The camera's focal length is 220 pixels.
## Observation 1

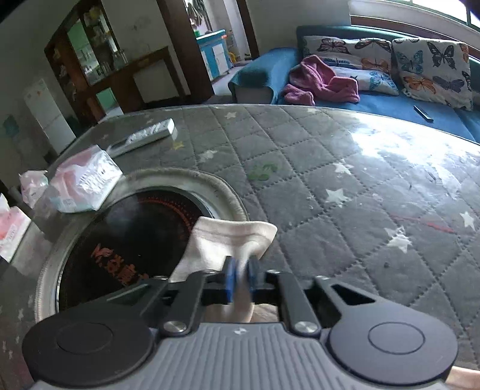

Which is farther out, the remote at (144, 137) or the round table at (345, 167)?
remote
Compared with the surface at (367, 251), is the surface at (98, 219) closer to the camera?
no
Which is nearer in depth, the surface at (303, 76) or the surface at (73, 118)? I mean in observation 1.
surface at (303, 76)
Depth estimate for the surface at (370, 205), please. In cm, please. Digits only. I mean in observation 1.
18.2
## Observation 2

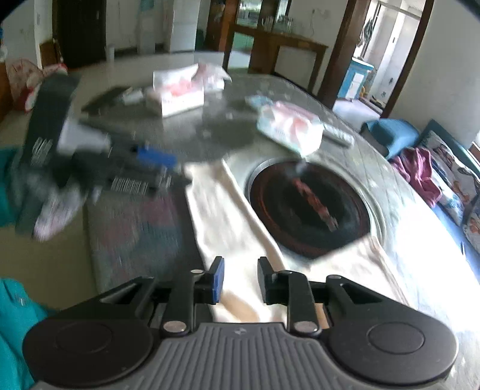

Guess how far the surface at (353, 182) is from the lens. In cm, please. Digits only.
43.0
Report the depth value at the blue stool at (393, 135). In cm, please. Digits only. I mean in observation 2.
103.0
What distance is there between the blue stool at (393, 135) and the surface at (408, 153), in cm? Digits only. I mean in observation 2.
28.2
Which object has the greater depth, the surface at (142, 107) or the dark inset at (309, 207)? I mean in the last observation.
surface at (142, 107)
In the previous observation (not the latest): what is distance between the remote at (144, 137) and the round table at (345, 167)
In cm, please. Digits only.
33.8
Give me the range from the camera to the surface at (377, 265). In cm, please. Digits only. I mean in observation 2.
29.6
